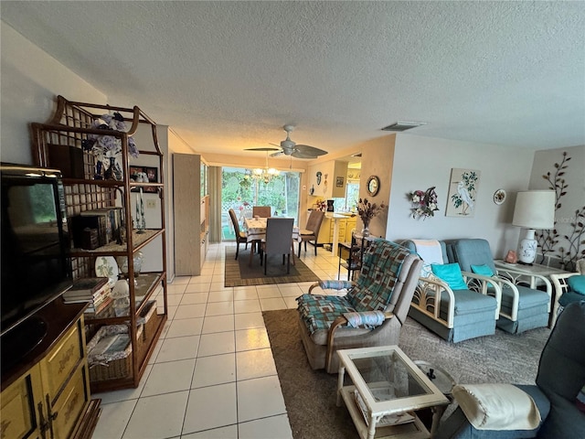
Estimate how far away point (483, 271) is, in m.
2.914
